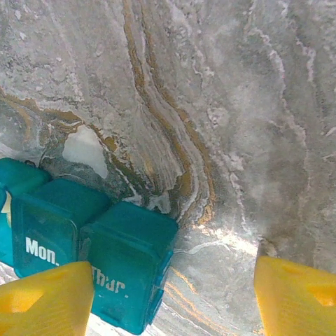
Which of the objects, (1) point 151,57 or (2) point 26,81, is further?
(2) point 26,81

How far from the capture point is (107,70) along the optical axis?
0.305ft

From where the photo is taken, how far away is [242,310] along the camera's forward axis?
4.12 inches

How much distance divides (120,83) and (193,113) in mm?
28

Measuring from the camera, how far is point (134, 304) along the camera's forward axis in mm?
91

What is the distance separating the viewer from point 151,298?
9.1cm

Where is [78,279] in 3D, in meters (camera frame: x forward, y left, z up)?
(0.081, 0.026, -0.033)

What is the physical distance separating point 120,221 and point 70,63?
0.059 metres

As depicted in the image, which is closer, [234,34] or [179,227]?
[234,34]

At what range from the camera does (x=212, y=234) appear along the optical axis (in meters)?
0.099

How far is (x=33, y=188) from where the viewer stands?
0.107 meters

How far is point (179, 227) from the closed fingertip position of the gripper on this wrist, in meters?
0.017

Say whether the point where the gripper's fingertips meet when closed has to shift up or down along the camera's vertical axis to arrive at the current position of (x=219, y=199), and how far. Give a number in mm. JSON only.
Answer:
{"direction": "up", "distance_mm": 25}

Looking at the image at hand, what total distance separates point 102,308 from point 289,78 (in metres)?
0.097

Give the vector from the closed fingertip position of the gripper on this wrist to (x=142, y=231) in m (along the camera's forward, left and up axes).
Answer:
(-0.003, 0.011, 0.015)

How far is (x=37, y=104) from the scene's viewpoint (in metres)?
0.108

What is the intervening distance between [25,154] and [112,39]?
0.065m

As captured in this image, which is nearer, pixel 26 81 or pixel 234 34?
pixel 234 34

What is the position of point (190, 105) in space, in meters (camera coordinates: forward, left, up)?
(0.087, -0.007, 0.020)

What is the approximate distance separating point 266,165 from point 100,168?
0.202 ft

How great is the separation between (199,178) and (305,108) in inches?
1.53

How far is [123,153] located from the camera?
0.101m

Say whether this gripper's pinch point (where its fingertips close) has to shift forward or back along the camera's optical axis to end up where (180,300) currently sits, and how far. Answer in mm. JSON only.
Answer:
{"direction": "forward", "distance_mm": 21}

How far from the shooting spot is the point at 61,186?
10.7cm

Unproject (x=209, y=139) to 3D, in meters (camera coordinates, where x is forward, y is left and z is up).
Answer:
(0.088, -0.013, 0.009)
